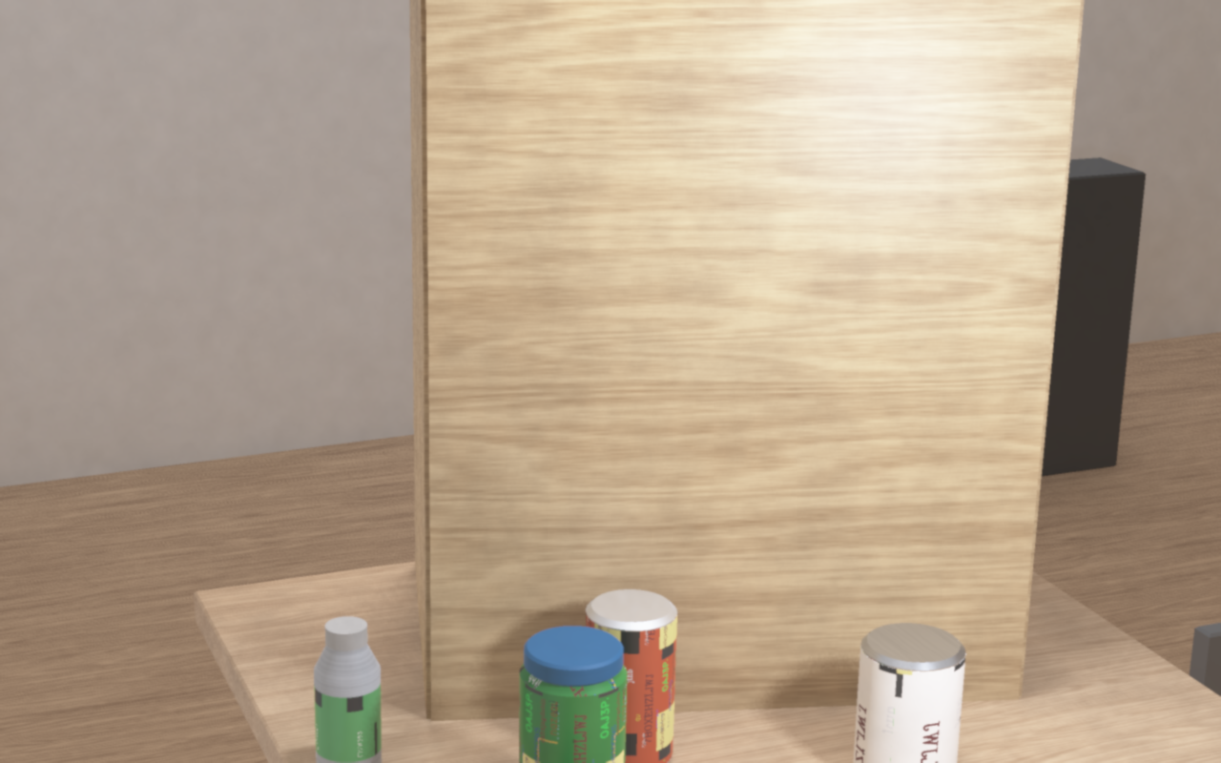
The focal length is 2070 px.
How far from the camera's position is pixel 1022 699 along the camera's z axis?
1.63m

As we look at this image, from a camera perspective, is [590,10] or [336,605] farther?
[336,605]

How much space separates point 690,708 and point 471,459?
0.27 metres

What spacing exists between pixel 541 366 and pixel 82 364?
2.65 meters

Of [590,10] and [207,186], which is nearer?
[590,10]

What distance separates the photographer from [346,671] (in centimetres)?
146.4

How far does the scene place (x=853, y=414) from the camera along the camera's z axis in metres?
1.54

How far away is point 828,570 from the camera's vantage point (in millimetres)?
1577

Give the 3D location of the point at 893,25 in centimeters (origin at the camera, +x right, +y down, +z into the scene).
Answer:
(19.8, -25.0, 145.2)

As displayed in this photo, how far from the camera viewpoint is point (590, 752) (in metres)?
1.40

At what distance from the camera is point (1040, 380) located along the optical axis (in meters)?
1.55

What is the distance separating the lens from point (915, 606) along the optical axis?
5.234 ft

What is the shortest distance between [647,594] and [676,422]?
0.13m

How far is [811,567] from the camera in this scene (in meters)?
1.57

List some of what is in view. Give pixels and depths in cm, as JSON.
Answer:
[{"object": "jar", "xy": [572, 697], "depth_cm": 138.1}]

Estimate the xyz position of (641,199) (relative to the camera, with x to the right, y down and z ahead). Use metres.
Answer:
(0.022, -0.129, 1.470)

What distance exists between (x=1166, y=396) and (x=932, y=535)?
10.611ft

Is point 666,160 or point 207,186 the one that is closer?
point 666,160
